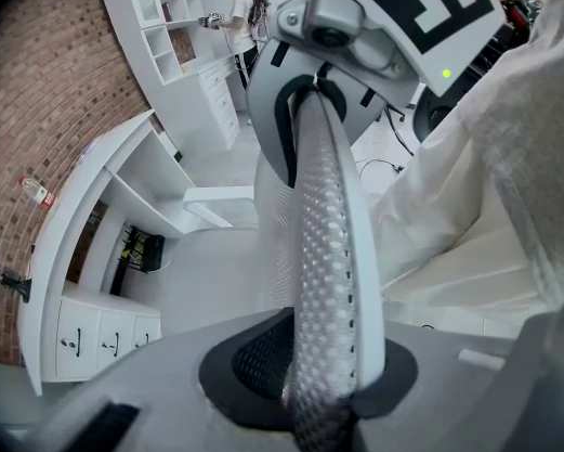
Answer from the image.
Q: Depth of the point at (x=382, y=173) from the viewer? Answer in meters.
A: About 1.11m.
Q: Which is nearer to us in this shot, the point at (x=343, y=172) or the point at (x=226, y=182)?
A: The point at (x=343, y=172).
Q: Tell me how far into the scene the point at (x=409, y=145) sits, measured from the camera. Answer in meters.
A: About 1.24m.
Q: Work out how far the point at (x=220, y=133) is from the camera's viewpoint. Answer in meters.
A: About 1.33m.
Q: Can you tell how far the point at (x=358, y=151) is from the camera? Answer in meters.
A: About 1.26m.
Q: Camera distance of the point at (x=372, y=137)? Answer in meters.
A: About 1.33m.
